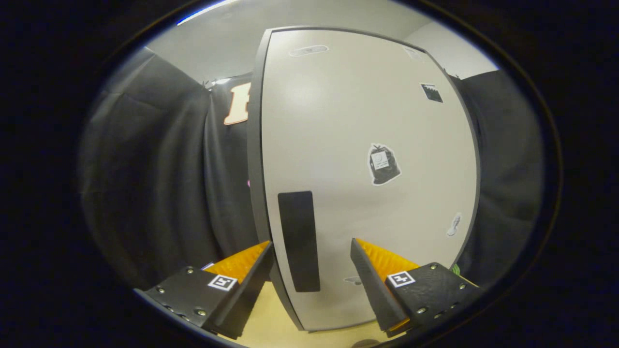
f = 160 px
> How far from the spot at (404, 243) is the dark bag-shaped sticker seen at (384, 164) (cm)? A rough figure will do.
I'd say 12 centimeters.
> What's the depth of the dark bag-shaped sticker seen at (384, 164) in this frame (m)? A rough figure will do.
The depth is 0.16 meters.
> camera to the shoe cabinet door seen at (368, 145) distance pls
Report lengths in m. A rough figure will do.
It's roughly 0.16 meters from the lens.
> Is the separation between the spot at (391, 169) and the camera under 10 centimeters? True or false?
False.
